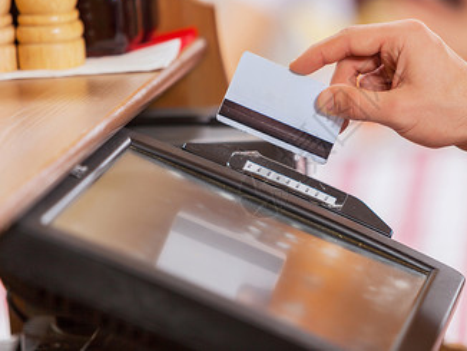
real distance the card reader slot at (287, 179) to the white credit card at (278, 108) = 4.8 centimetres.
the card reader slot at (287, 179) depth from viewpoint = 91.6 centimetres.
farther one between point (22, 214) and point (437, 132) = Point (437, 132).
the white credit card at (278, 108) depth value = 91.1 centimetres.
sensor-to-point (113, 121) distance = 91.3 centimetres.
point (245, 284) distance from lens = 79.8 centimetres.
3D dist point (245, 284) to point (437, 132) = 22.6 centimetres.
